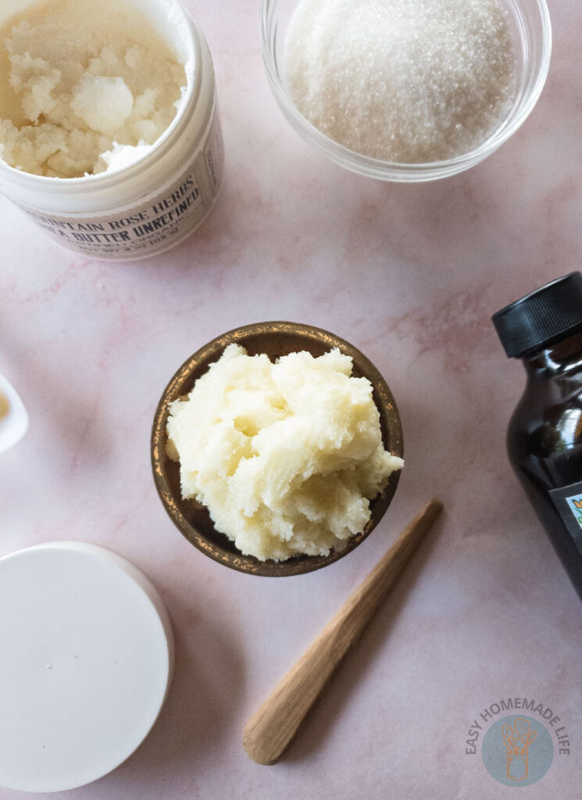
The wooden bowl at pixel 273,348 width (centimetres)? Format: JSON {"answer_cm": 7.1}
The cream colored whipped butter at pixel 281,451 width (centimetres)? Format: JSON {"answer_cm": 5.6}
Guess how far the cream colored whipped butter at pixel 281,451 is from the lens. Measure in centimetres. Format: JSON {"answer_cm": 21.1}
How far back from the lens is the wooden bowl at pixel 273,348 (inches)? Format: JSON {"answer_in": 9.8}
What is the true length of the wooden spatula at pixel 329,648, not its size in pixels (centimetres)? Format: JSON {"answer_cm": 10.0}
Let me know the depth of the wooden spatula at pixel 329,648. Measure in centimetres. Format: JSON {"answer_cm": 27.1}
